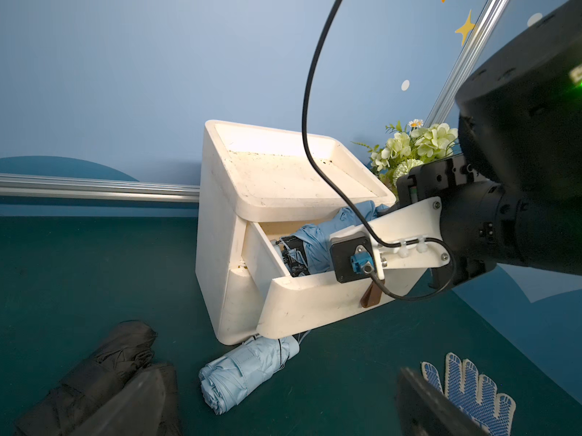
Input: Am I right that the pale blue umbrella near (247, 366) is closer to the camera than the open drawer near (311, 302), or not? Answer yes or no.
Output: No
